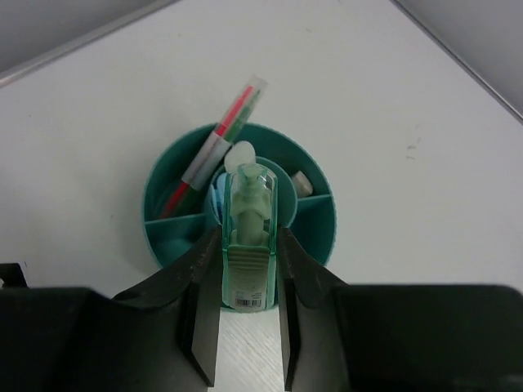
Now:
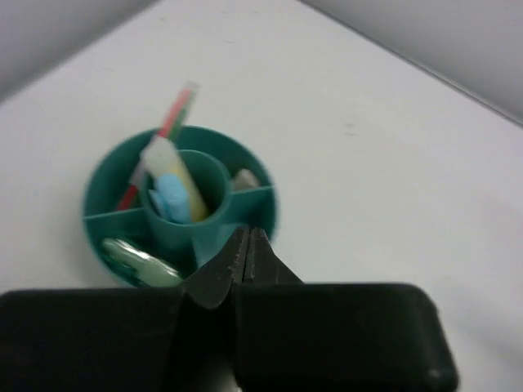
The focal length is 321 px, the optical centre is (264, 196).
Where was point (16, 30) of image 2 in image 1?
out of view
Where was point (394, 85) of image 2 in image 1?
[467, 114]
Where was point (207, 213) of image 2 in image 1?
moved
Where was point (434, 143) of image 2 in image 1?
[494, 186]
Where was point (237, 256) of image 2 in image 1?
on the gripper
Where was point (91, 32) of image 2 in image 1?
out of view
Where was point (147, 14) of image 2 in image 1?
out of view
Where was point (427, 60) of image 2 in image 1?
[507, 92]
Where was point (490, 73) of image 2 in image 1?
out of view
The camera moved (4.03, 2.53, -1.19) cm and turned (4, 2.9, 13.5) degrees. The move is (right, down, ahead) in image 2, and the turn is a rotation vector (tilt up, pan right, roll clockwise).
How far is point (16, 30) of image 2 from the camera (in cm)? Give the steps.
In image 1: out of view, so can't triangulate
Estimated depth ≈ 43.1 cm
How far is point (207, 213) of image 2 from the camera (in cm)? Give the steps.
In image 1: it moved, so can't triangulate
Estimated depth ≈ 26.2 cm
